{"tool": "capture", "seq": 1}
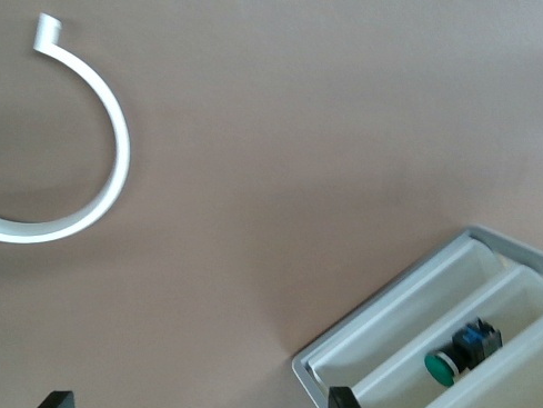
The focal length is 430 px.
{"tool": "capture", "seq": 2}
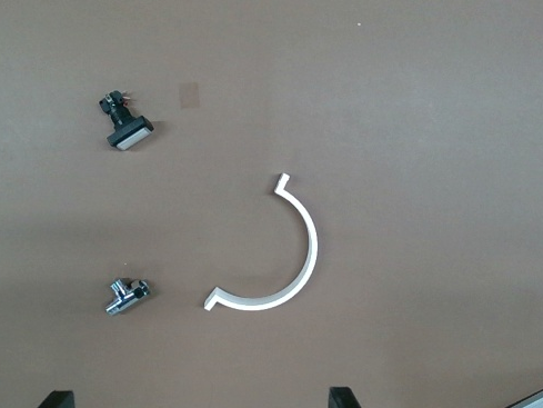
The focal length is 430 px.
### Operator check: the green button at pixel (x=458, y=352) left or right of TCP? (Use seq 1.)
Right

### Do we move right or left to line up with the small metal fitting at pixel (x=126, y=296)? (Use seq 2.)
Left

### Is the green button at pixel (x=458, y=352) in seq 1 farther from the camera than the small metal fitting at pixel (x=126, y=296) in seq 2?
No

